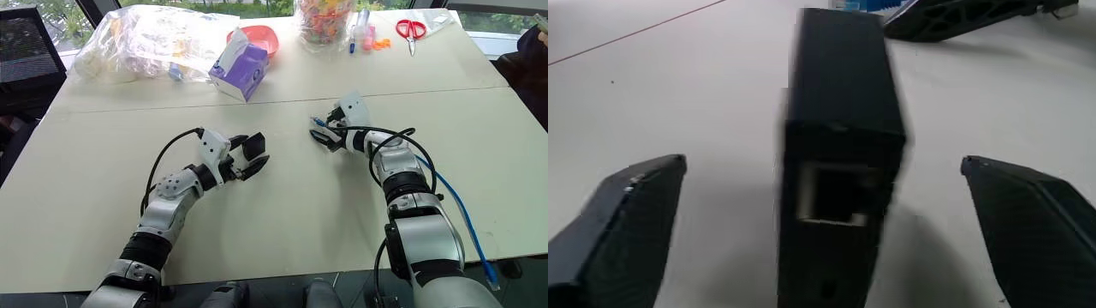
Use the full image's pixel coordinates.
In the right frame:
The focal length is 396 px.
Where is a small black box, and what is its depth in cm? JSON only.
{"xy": [839, 145], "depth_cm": 6.8}
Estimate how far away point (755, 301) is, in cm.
9.3
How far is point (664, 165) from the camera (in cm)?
8.6
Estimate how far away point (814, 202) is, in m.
0.07
